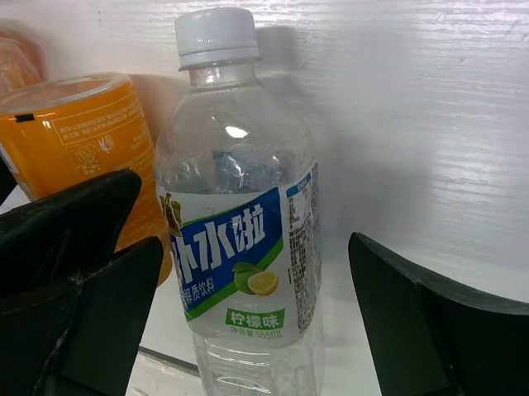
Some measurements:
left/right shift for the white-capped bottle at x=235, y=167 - Left 5 mm
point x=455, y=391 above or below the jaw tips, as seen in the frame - Below
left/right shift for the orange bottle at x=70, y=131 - Left 73 mm
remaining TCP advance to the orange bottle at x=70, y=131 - 23 mm
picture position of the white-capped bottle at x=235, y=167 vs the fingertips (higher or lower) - Higher
